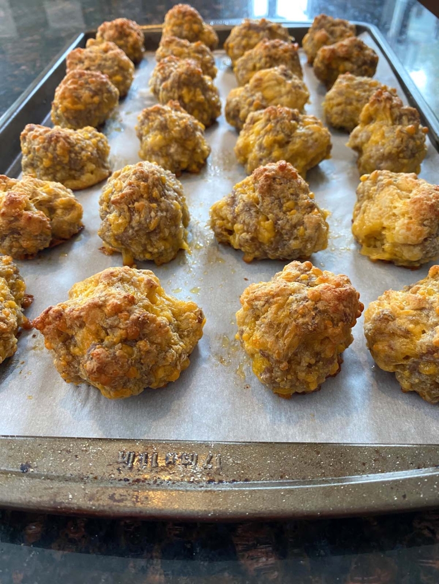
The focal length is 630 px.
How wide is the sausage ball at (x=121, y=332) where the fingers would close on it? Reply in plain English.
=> The physical width of the sausage ball at (x=121, y=332) comes out to 5.5 cm.
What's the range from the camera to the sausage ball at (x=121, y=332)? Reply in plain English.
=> The image puts the sausage ball at (x=121, y=332) at a depth of 20.4 cm.
